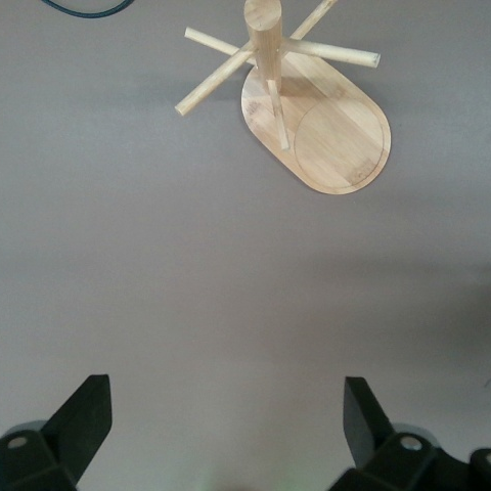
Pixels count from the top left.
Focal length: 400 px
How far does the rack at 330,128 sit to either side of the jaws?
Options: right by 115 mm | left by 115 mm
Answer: right by 115 mm
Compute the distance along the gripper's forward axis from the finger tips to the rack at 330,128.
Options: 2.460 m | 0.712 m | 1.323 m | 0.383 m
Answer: 0.383 m
